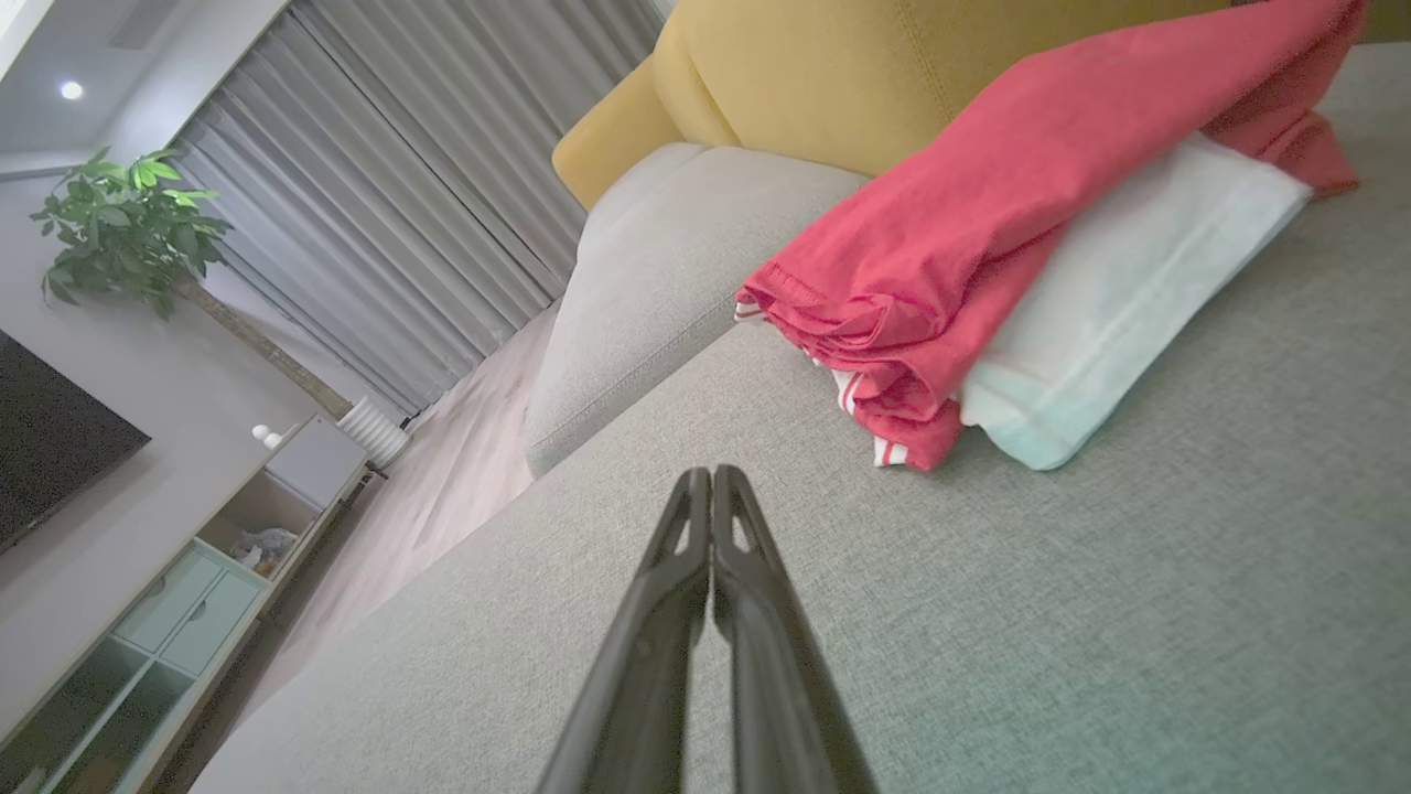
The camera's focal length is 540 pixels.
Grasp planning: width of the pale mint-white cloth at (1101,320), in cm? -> 4.8 centimetres wide.
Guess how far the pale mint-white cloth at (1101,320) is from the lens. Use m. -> Approximately 0.175 metres.
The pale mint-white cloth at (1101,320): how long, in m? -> My estimate is 0.124 metres.
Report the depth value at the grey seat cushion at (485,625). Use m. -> Approximately 0.310 metres.
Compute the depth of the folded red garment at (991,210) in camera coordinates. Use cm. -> It's 18.8 centimetres away.
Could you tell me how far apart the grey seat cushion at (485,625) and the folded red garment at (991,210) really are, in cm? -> They're about 31.8 centimetres apart.
